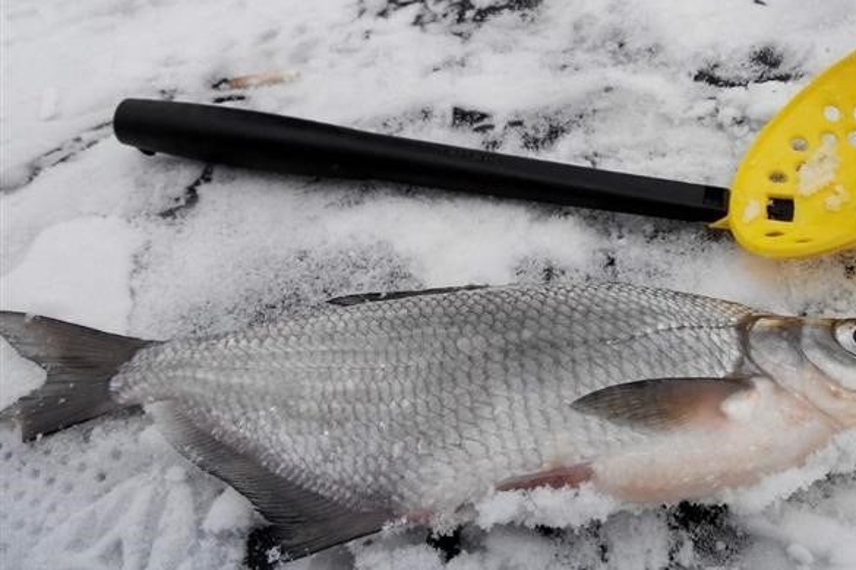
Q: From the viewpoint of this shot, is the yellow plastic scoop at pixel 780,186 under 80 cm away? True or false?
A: true
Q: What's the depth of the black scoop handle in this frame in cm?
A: approximately 42.0 cm
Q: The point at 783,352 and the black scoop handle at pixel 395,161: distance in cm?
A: approximately 15.2 cm
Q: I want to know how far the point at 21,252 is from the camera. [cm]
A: approximately 43.7 cm
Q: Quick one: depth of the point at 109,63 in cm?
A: approximately 50.2 cm
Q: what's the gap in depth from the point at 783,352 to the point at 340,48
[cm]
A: approximately 14.0 cm
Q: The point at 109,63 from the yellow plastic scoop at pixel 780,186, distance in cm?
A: approximately 28.7 cm
